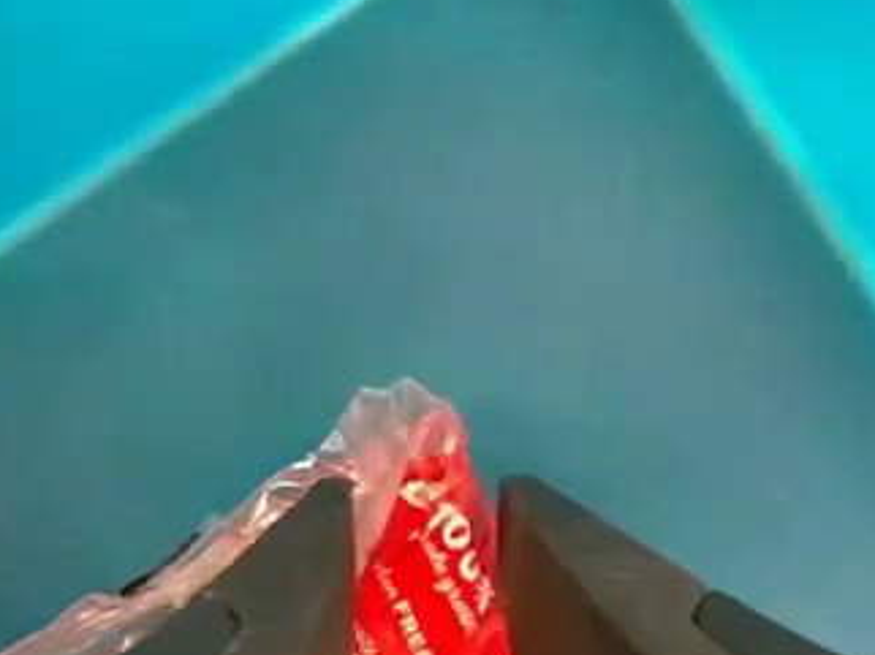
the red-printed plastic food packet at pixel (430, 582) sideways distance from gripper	0.2 cm left
